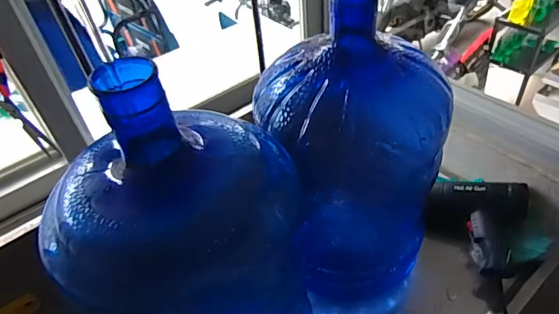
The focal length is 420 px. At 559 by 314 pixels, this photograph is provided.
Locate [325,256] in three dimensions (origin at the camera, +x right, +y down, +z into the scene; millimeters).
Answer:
(79, 167, 678)

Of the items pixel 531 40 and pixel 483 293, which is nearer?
pixel 483 293

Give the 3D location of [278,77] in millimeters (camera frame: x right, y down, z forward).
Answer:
(1, -94, 524)

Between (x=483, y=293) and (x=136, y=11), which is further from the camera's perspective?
(x=136, y=11)

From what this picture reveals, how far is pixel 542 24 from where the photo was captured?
6.650 feet

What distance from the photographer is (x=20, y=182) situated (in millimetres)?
743

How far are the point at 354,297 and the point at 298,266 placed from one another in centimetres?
15.4

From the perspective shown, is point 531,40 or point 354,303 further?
point 531,40

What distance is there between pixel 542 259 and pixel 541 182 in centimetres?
13.6

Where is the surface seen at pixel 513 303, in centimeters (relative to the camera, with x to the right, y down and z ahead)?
(38.1, 23.8, 63.4)

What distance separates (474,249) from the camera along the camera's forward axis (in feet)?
2.368

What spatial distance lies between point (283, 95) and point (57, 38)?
1.311 ft

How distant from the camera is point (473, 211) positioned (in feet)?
2.407

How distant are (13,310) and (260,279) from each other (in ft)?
1.444

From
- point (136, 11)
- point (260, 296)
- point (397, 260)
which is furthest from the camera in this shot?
point (136, 11)

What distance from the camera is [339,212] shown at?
633mm

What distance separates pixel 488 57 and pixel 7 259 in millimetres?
2185

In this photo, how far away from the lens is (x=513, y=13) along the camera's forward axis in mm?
2068

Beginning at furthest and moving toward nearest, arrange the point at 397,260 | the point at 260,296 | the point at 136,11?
1. the point at 136,11
2. the point at 397,260
3. the point at 260,296

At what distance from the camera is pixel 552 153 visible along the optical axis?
694 millimetres

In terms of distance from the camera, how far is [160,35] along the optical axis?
2.201 meters

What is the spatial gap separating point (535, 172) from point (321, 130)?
0.460 m

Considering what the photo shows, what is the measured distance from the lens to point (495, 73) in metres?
2.168
